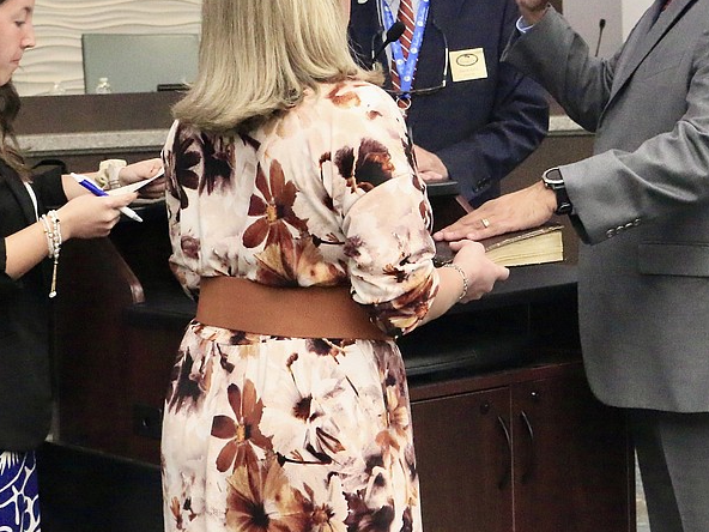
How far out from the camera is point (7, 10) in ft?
8.09

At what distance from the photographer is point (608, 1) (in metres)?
13.5

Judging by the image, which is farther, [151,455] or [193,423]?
[151,455]

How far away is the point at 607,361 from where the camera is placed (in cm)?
256

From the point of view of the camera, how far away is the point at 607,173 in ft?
7.74

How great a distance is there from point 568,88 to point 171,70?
4.00 metres

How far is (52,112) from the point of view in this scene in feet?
19.2

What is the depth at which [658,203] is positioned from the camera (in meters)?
2.38

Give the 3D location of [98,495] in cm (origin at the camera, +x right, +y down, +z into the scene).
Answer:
(-40, 36, 261)

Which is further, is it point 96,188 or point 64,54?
point 64,54

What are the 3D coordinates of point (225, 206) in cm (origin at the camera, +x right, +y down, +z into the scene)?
(-17, -8, 213)

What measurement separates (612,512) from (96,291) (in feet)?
3.09

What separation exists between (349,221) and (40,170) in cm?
81

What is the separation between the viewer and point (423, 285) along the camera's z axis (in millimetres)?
2048

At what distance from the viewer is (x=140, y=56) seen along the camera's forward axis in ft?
21.9

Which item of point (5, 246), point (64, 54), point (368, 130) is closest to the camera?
point (368, 130)

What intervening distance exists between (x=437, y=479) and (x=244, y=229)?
2.12 feet

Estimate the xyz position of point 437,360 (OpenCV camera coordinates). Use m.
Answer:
(0.13, 0.15, 2.59)

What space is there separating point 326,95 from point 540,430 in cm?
86

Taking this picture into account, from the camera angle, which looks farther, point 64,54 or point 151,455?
point 64,54

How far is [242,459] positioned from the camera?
83.4 inches

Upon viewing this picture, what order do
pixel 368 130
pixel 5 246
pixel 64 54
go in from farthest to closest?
pixel 64 54 → pixel 5 246 → pixel 368 130

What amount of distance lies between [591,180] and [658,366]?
34 cm
